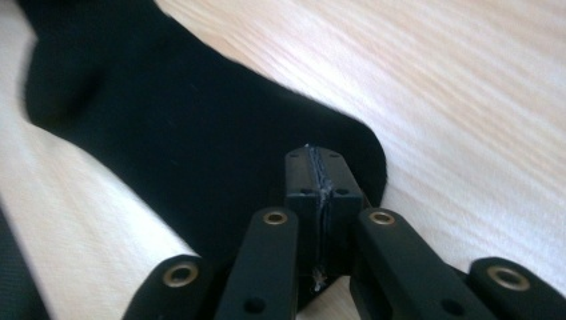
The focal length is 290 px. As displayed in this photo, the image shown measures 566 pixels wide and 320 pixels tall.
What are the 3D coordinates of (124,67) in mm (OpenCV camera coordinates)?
(-88, -52, 162)

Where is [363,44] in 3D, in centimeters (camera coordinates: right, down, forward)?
(4.1, -5.9, 14.8)

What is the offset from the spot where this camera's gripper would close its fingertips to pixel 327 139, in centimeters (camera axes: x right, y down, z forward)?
(0.9, -1.5, 0.2)

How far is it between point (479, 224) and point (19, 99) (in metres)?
0.24

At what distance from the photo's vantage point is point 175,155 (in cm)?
13.6

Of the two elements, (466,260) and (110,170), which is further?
(110,170)

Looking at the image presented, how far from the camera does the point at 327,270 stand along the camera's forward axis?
0.08 m

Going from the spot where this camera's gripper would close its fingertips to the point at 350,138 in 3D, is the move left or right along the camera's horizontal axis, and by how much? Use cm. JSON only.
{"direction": "right", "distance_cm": 1.8}

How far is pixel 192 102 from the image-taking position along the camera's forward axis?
147 millimetres

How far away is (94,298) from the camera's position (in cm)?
11.6

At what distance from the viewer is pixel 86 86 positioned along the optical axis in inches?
6.25

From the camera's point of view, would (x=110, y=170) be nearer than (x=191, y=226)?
No

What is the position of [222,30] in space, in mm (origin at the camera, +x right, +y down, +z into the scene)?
(-34, -74, 165)

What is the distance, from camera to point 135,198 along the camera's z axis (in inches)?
5.16

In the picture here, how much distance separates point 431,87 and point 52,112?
0.19 metres

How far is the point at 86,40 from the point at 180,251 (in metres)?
0.14

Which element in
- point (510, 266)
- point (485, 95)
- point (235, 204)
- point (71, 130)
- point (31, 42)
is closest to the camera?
point (510, 266)

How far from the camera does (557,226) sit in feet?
0.34

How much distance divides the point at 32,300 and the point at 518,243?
191 millimetres

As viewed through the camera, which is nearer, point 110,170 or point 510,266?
point 510,266

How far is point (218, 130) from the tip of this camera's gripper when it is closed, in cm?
5.2

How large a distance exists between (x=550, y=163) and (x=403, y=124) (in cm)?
5.6

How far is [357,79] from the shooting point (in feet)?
0.46

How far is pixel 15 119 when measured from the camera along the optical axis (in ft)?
0.52

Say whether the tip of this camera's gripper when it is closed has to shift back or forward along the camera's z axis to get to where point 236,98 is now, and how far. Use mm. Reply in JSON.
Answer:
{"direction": "forward", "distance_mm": 32}

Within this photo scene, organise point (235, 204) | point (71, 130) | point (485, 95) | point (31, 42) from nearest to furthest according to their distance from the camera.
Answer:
1. point (235, 204)
2. point (485, 95)
3. point (71, 130)
4. point (31, 42)

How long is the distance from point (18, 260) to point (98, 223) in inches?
1.47
